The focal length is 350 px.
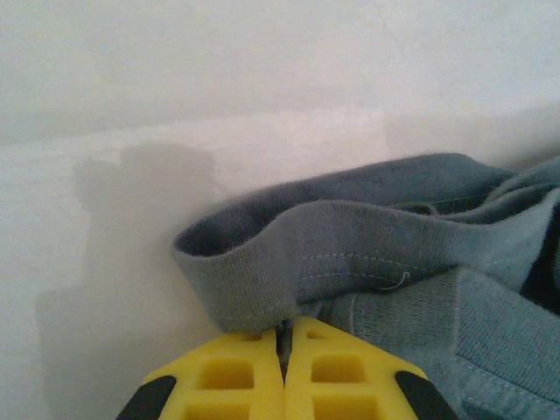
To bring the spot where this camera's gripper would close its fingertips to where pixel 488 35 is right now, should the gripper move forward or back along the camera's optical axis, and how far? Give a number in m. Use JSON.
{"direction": "forward", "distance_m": 0.022}

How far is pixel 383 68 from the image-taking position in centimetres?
10.2

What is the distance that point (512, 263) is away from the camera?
10.2 centimetres

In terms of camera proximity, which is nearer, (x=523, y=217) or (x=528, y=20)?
(x=523, y=217)

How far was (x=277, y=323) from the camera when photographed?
8.2 cm

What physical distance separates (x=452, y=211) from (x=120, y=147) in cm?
10.0

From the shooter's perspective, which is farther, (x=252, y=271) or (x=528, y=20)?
(x=528, y=20)

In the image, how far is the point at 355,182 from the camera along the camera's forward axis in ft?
0.330

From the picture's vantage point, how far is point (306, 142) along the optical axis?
3.76 inches

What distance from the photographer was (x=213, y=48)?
0.086m

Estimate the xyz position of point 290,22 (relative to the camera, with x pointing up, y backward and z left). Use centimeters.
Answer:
(5.0, -9.2, -0.3)

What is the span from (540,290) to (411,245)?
61 mm

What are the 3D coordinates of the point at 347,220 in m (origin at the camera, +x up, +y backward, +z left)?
(-0.003, -0.092, -0.018)

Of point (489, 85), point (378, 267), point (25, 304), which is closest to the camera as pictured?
point (25, 304)

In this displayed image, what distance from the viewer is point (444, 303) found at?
0.088m

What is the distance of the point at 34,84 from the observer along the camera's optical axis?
74 mm

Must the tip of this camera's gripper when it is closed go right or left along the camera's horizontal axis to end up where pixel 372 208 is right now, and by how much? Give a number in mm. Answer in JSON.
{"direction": "right", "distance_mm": 23}

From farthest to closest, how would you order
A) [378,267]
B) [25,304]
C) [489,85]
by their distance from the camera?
[489,85] → [378,267] → [25,304]

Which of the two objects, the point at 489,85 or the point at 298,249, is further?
the point at 489,85

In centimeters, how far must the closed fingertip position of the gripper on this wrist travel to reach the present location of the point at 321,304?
1.3

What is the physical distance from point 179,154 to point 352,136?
49 millimetres

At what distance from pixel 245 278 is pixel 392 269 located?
4.3 cm

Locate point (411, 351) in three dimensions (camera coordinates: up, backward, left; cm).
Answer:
(-3.6, -8.7, -3.4)

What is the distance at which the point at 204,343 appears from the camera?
3.55 inches

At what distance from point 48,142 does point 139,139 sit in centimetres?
1.9

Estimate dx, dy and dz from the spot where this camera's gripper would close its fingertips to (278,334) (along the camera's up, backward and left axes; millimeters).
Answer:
(5, 12, 2)

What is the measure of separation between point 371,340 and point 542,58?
0.393 feet
